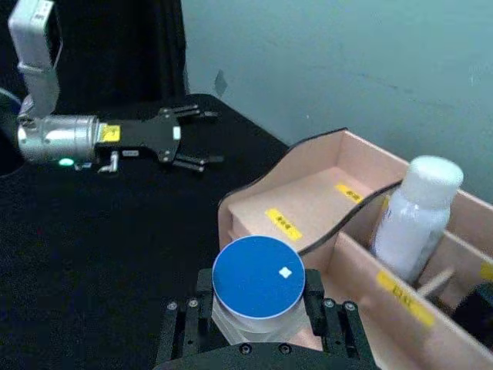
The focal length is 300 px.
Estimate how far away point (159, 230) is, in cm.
42.1
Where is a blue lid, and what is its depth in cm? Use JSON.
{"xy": [257, 279], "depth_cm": 15.2}
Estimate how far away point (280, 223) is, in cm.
32.1
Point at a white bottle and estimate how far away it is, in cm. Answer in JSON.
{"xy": [417, 208], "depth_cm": 22.3}
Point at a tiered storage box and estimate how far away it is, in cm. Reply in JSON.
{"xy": [309, 200], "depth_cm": 35.6}
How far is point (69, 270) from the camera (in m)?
0.363
